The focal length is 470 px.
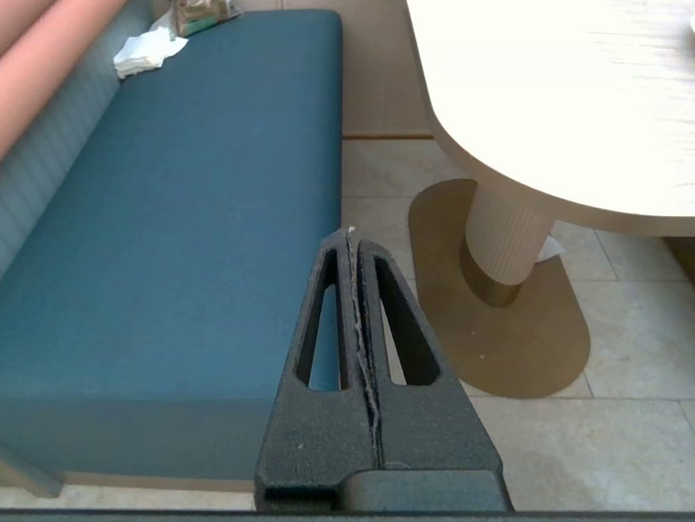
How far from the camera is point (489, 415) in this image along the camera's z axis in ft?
3.478

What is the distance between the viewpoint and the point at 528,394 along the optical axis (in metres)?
1.087

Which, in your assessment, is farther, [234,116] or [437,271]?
[437,271]

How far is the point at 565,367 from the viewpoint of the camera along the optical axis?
3.725 ft

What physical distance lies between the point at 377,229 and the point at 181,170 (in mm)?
699

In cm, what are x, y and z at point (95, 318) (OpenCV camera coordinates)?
(-34.1, 7.8, 61.3)

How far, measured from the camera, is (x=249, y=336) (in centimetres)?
60.0

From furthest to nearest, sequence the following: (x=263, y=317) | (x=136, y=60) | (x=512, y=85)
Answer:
(x=136, y=60) > (x=263, y=317) > (x=512, y=85)

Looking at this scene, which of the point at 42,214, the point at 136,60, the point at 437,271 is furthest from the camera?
the point at 437,271

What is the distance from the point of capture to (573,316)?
1227mm

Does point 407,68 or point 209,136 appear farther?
point 407,68

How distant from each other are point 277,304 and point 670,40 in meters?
0.529

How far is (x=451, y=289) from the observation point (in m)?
1.260

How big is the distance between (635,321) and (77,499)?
1327 mm

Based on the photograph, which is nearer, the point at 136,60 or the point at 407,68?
the point at 136,60

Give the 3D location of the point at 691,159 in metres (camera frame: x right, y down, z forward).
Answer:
(0.261, -0.077, 0.385)

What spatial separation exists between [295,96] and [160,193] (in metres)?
0.374

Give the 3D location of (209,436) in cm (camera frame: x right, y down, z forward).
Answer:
(-19.0, 24.1, 63.6)

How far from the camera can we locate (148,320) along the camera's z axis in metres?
0.612

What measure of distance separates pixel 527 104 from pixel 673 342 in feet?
3.416

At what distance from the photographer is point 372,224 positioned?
1426 millimetres

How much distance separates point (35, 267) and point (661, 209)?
0.763m

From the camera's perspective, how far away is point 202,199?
30.59 inches
